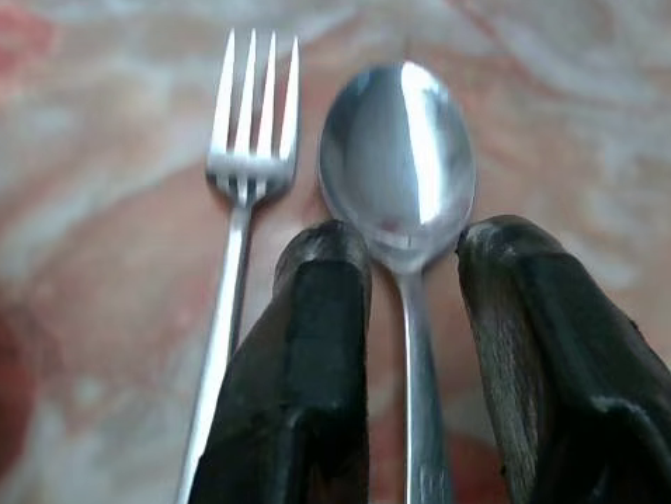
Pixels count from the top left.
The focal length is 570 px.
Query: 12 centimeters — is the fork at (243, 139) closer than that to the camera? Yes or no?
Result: no
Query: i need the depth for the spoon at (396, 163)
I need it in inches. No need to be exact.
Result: 6 inches, roughly.
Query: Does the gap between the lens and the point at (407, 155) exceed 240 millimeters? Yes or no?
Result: no
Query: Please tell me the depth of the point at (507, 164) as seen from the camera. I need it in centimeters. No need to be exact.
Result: The camera is 18 centimeters from the point at (507, 164).
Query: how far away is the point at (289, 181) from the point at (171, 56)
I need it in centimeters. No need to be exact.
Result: Looks like 7 centimeters.
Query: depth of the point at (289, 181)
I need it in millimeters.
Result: Approximately 153 millimeters.
